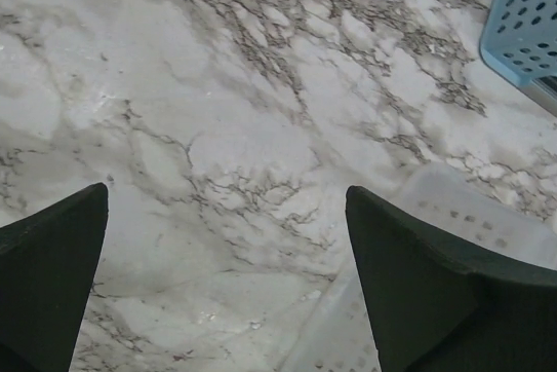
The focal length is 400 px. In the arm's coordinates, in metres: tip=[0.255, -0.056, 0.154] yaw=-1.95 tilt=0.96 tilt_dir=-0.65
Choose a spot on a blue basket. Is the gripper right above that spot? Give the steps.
Blue basket: at (524, 41)
Spot straight below the gripper: (161, 176)
Gap right in the image ≈ 0.315 m
Gap up in the image ≈ 0.117 m
Image right, in the arm's axes = (cos(yaw), sin(yaw)) = (cos(-1.95), sin(-1.95)) = (-0.370, -0.929)
Image up, in the arm's axes = (-sin(yaw), cos(yaw)) = (0.929, -0.370)
Move = gap right · image right + gap up · image up = 0.315 · (-0.370, -0.929) + 0.117 · (0.929, -0.370) = (-0.008, -0.336) m
Target = tip + move = (0.255, -0.056) + (-0.008, -0.336) = (0.247, -0.392) m
Length of the move = √((-0.008)² + (-0.336)²) = 0.336 m
Lined up (within 0.02 m)? 0.336 ≥ 0.02, so no
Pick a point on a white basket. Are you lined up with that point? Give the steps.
White basket: at (333, 351)
Spot straight below the gripper: (161, 176)
Gap right in the image ≈ 0.143 m
Gap up in the image ≈ -0.149 m
Image right, in the arm's axes = (cos(yaw), sin(yaw)) = (cos(-1.95), sin(-1.95)) = (-0.370, -0.929)
Image up, in the arm's axes = (-sin(yaw), cos(yaw)) = (0.929, -0.370)
Move = gap right · image right + gap up · image up = 0.143 · (-0.370, -0.929) + (-0.149) · (0.929, -0.370) = (-0.191, -0.078) m
Target = tip + move = (0.255, -0.056) + (-0.191, -0.078) = (0.064, -0.134) m
Length of the move = √((-0.191)² + (-0.078)²) = 0.206 m
Lined up (within 0.02 m)? 0.206 ≥ 0.02, so no
